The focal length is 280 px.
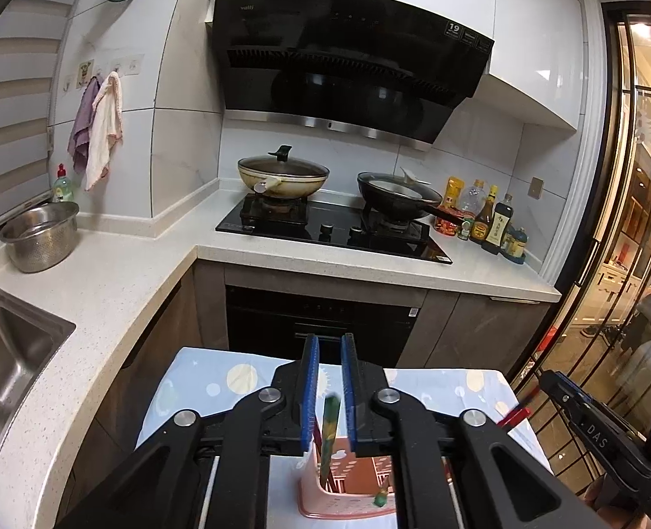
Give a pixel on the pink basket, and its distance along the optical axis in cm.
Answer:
(345, 502), 18.9 cm

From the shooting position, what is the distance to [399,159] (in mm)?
1161

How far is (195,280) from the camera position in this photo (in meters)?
0.74

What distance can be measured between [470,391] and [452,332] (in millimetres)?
446

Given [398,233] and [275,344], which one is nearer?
[275,344]

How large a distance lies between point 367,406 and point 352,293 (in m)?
0.71

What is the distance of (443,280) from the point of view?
0.76 m

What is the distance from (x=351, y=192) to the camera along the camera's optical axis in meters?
1.23

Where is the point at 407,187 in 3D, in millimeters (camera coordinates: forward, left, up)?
(914, -282, 267)

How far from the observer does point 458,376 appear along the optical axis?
1.573 feet

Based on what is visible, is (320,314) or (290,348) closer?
(320,314)

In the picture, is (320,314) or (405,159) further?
(405,159)

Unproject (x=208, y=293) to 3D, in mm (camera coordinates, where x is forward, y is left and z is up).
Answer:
(769, 345, -84)

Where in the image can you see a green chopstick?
(329, 427)

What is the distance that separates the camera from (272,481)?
0.901 ft

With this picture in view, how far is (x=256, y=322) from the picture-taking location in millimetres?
832

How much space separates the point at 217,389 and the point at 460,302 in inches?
29.46

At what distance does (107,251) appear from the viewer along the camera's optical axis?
0.56 meters

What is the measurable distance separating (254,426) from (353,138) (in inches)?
47.74
